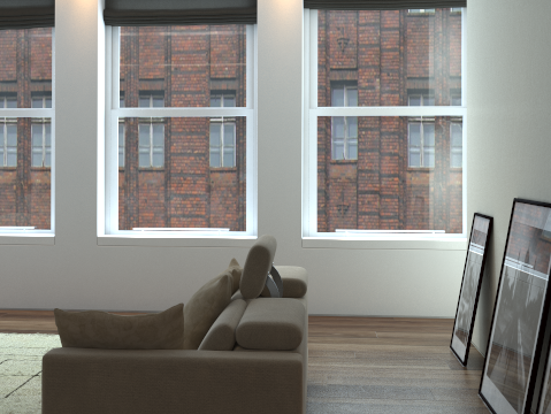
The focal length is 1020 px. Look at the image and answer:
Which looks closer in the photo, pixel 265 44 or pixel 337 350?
pixel 337 350

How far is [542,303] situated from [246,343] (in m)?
1.61

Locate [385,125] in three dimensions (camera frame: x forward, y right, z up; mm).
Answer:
(9340, 996, 739)

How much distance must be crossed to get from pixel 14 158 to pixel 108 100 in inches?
41.6

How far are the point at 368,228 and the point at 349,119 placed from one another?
3.31ft

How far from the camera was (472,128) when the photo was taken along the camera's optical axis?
7732 mm

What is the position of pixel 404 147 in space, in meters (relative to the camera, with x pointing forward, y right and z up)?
(9.34, 1.16, 0.54)

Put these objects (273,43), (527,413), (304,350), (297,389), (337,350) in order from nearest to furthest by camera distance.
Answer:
1. (297,389)
2. (304,350)
3. (527,413)
4. (337,350)
5. (273,43)

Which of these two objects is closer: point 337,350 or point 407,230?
point 337,350

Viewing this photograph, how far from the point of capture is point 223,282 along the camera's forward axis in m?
4.66

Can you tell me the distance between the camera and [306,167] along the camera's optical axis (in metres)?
9.38

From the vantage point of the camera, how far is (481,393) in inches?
235

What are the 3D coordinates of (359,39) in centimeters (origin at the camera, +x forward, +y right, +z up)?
(935, 76, 153)

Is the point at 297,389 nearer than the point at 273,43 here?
Yes

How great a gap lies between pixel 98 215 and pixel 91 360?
539cm

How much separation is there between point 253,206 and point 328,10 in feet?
6.30

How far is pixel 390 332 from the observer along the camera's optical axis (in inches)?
324

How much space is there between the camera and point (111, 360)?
389 centimetres

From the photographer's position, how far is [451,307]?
904 cm

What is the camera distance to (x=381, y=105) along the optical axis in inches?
369

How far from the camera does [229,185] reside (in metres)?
9.42

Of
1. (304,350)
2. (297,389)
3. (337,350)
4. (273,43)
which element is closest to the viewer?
(297,389)

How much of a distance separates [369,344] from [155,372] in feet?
13.1
